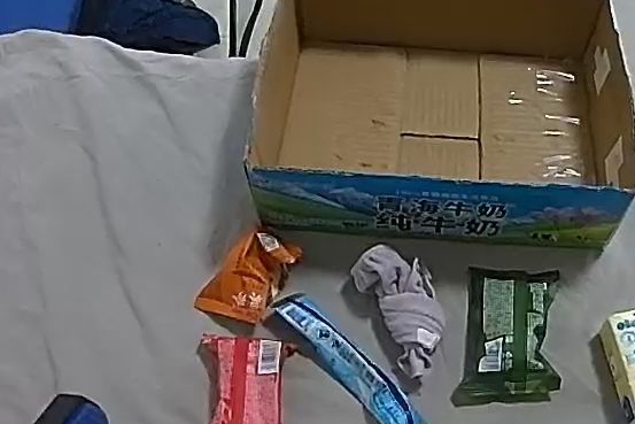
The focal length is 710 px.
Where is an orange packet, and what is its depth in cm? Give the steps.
Pixel: (244, 274)
Edges: (223, 320), (273, 234)
Size in pixels = √((273 - 223)² + (320 - 234)²) = 99 px
Physical size ≈ 8.3 cm
Distance = focal length × physical size / size in pixels = 710 × 8.3 / 99 = 59.5 cm
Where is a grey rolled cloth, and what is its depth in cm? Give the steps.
Pixel: (402, 314)
Edges: (371, 246), (432, 363)
Size in pixels = √((432 - 371)² + (363 - 246)²) = 132 px
Physical size ≈ 10.6 cm
Distance = focal length × physical size / size in pixels = 710 × 10.6 / 132 = 57.0 cm
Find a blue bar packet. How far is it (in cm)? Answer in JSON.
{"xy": [356, 371], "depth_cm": 54.5}
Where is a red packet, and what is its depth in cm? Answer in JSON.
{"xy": [244, 406], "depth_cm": 51.1}
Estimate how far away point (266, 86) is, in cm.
60.6
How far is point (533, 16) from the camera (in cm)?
70.8
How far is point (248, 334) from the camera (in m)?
0.566
